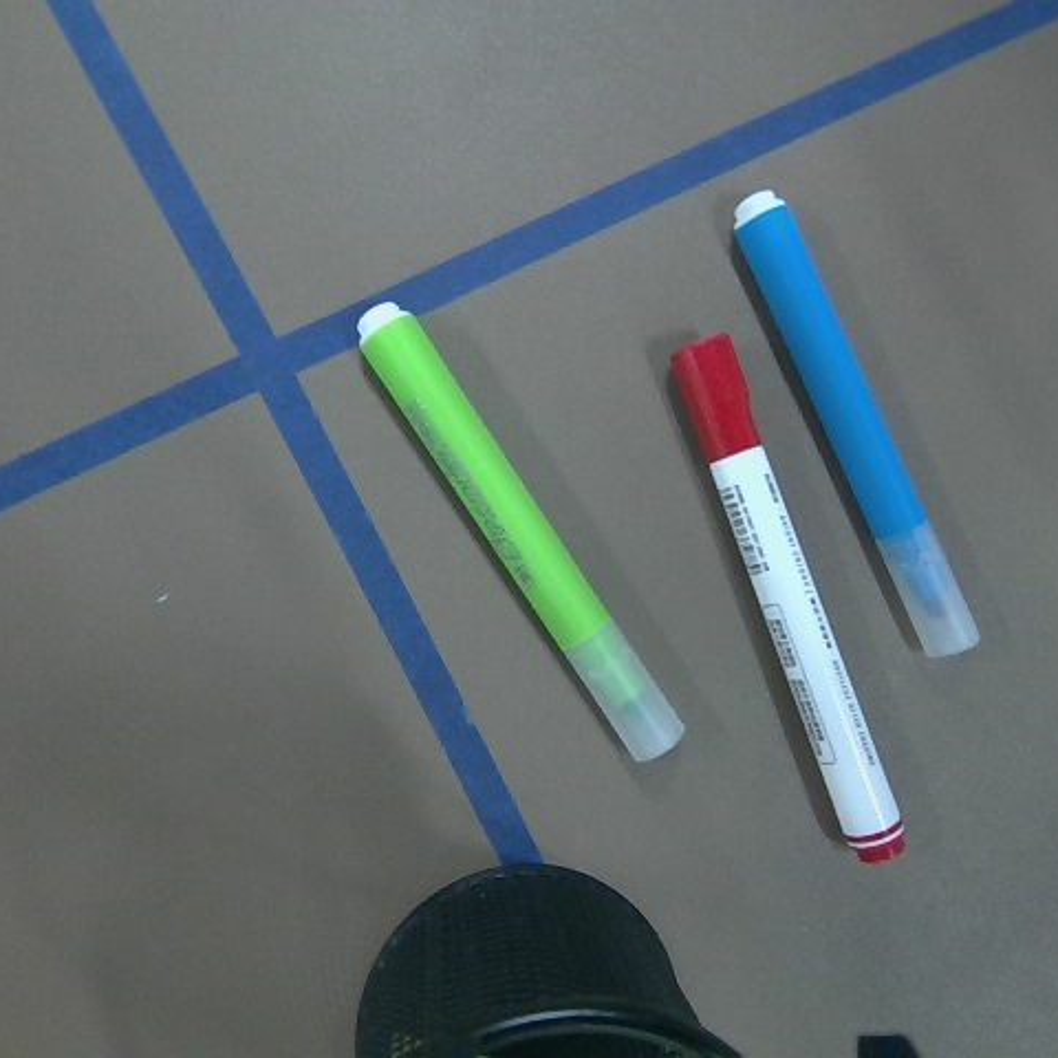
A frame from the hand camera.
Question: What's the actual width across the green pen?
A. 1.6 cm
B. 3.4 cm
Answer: A. 1.6 cm

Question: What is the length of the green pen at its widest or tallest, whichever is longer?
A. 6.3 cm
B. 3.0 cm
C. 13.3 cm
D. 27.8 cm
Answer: C. 13.3 cm

